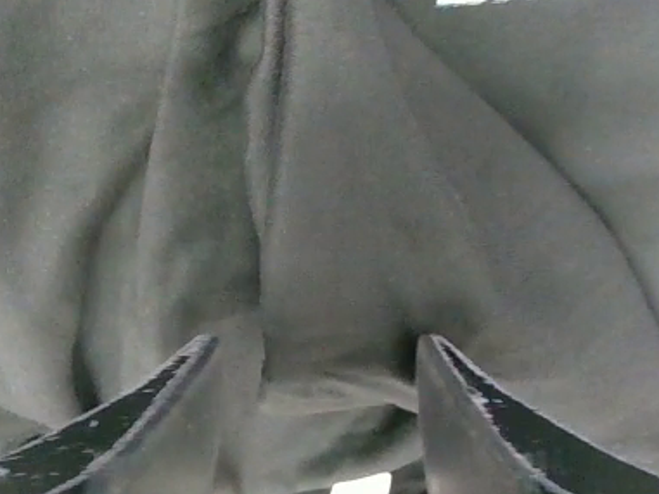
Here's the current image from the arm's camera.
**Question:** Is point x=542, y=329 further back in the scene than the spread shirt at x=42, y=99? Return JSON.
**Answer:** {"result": true}

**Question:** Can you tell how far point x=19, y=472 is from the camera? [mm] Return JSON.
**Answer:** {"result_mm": 76}

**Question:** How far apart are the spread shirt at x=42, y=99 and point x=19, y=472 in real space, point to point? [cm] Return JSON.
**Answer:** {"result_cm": 8.0}

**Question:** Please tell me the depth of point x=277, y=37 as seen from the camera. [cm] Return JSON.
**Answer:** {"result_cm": 12.4}

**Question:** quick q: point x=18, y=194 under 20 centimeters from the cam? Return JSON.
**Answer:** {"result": true}

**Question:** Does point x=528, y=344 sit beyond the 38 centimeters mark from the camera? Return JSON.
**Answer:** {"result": false}

